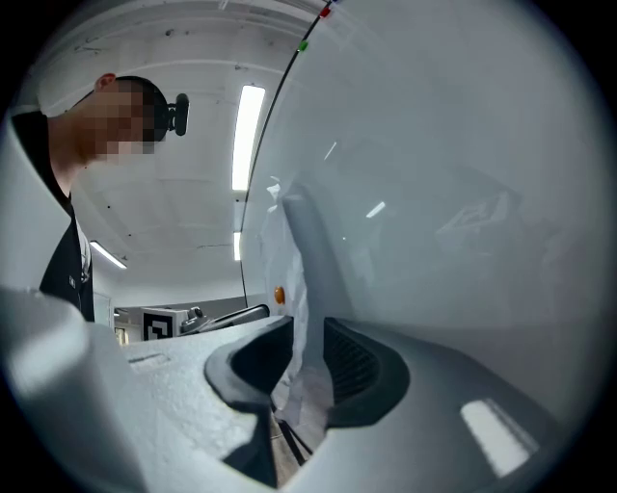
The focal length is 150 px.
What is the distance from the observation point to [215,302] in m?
3.828

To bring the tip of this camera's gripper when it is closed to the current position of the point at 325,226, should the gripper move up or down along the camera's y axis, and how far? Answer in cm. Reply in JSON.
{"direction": "up", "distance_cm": 7.0}

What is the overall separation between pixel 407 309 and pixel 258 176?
0.440m

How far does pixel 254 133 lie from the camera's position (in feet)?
3.951

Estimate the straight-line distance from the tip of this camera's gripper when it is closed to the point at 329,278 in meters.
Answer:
0.039

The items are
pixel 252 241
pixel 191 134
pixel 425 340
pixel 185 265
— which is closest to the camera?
pixel 425 340

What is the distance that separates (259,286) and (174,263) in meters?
4.640

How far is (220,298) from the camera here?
3876mm

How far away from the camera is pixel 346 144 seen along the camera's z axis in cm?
10.1

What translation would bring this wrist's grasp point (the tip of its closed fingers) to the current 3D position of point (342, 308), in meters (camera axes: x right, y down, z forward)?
(0.034, -0.001, 0.006)

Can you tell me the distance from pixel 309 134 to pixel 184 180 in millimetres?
3391

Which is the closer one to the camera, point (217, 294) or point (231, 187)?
point (231, 187)

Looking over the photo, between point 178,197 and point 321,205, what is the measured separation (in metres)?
3.742

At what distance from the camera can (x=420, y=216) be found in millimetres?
61

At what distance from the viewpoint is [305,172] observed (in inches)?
6.26

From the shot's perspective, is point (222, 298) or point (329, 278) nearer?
point (329, 278)

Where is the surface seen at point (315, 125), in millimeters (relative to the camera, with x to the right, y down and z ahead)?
(7, -135, 136)

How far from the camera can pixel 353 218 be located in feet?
0.331

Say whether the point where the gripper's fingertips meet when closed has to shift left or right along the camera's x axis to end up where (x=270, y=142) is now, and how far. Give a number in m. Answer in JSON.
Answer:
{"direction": "left", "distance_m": 0.085}

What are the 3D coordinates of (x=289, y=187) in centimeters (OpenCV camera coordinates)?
(-2.8, -8.2, 19.6)

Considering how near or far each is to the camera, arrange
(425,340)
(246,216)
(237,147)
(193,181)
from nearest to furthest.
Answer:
1. (425,340)
2. (246,216)
3. (237,147)
4. (193,181)

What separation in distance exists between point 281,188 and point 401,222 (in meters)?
0.198

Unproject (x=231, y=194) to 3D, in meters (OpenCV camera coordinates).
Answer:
(-1.664, -1.102, 2.806)

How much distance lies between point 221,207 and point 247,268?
10.283 feet

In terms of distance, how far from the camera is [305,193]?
0.160 m

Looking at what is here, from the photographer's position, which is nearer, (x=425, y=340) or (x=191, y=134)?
(x=425, y=340)

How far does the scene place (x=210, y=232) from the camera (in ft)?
11.301
